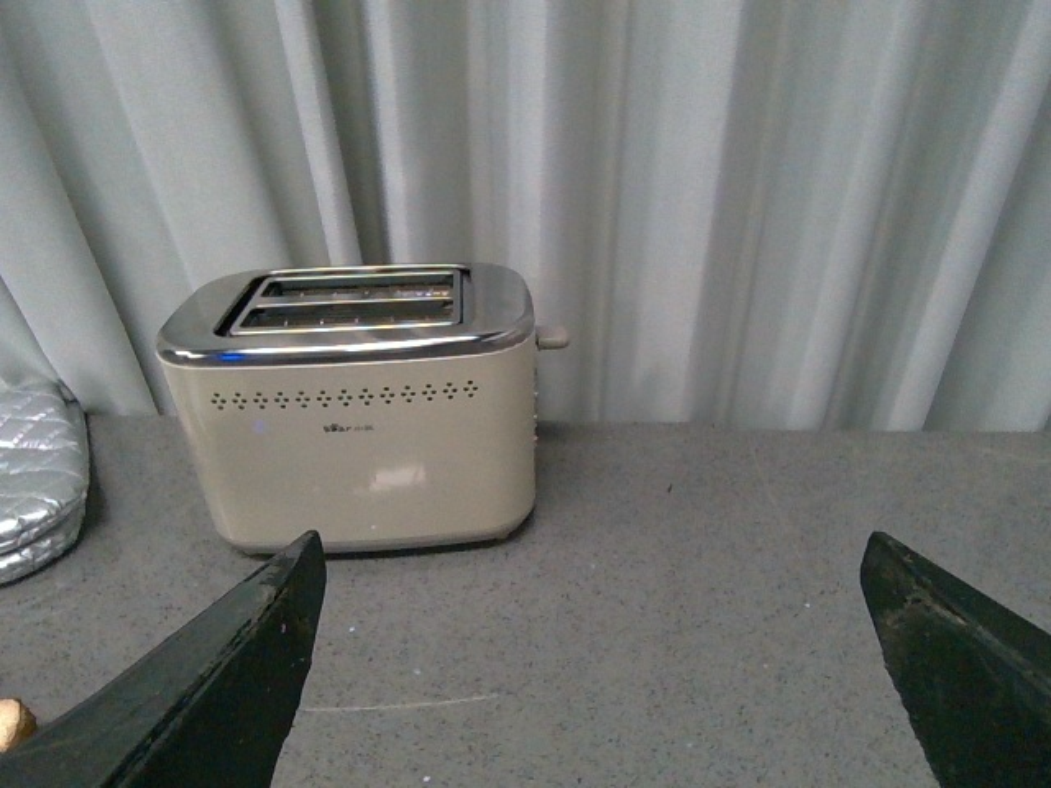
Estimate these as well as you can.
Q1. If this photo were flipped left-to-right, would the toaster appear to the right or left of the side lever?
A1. right

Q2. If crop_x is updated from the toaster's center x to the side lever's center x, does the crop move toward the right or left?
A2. right

